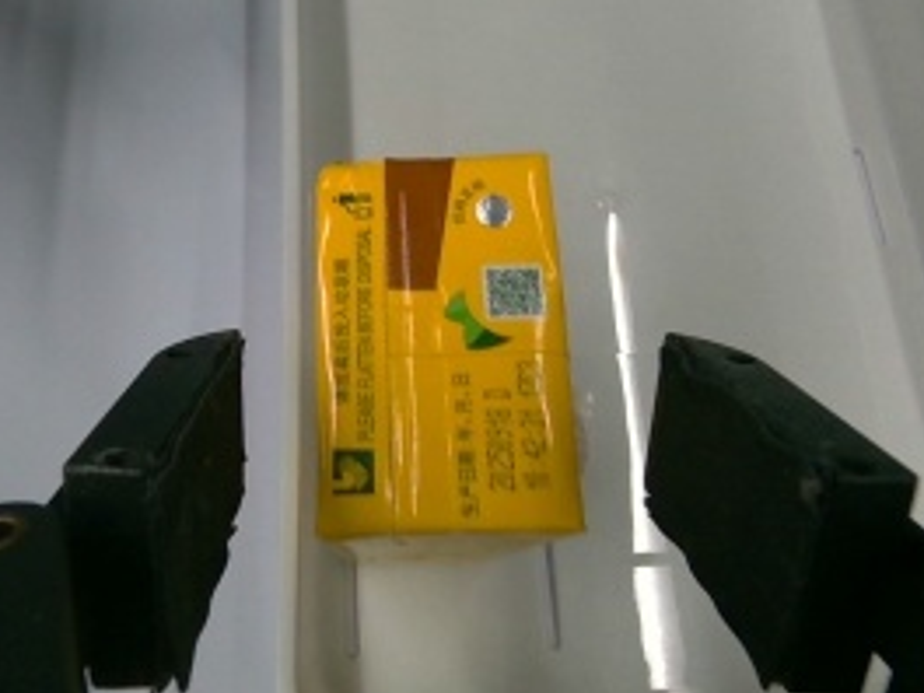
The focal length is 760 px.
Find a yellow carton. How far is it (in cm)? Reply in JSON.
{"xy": [442, 355], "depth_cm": 12.1}
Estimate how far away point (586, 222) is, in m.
0.253
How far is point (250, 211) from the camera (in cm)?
25.4
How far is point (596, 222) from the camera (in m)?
0.253
